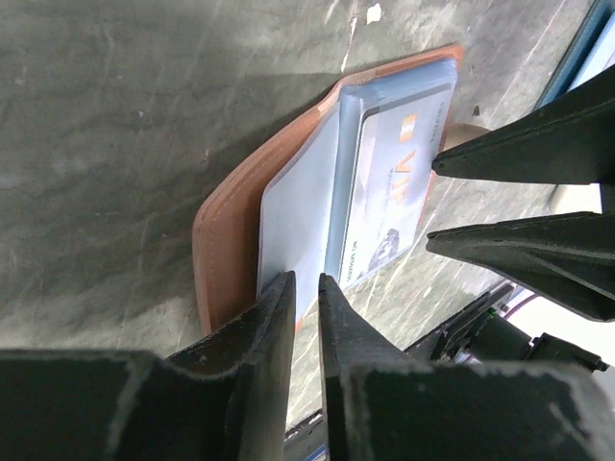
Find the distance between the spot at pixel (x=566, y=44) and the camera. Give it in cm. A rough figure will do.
27 cm

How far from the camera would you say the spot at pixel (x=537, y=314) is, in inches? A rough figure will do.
26 in

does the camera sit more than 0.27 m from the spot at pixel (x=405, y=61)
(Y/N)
N

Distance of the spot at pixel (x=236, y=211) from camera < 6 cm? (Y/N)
N

